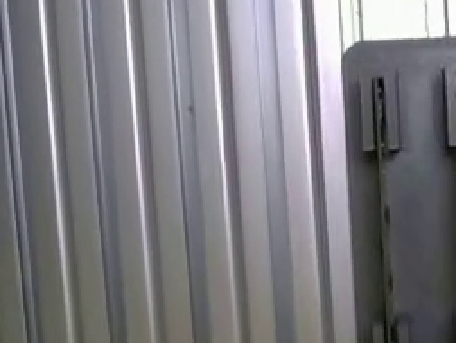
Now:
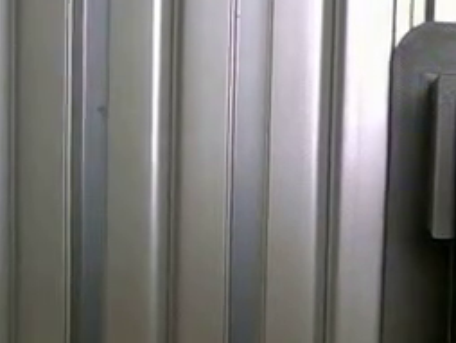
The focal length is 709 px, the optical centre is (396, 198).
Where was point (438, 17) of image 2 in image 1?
[365, 37]
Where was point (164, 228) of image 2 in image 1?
[229, 168]
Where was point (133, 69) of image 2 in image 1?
[205, 84]
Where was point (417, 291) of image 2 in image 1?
[367, 188]
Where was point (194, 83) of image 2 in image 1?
[238, 88]
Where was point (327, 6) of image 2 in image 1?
[305, 40]
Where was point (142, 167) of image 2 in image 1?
[215, 136]
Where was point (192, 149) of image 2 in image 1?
[240, 124]
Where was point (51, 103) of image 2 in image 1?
[164, 107]
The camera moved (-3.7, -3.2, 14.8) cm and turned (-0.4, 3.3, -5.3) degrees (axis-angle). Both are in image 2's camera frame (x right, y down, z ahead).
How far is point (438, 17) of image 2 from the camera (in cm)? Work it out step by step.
In image 1: (365, 37)
Lens distortion: small
With the camera's turn undone = (365, 37) rotated by (0.4, -3.3, 5.3) degrees = (339, 27)
Disparity in x = 339 − 438 = -99 px
Pixels from centre = 339 − 396 = -57 px
Depth = (focal length × move right − pixels from centre × move ahead) / disparity = (709 × (-3.7) − (-57) × 14.8) / (-99) = (-2623.3 − (-843.6)) / (-99) = -1779.7 / (-99) = 18.0 cm
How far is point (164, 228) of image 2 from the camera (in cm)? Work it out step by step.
In image 1: (229, 168)
Lens distortion: small
With the camera's turn undone = (229, 168) rotated by (0.4, -3.3, 5.3) degrees = (189, 145)
Disparity in y = 145 − 228 = -83 px
Pixels from centre = 145 − 198 = -53 px
Depth = (focal length × move down − pixels from centre × move ahead) / disparity = (709 × (-3.2) − (-53) × 14.8) / (-83) = (-2268.8 − (-784.4)) / (-83) = -1484.4 / (-83) = 17.9 cm
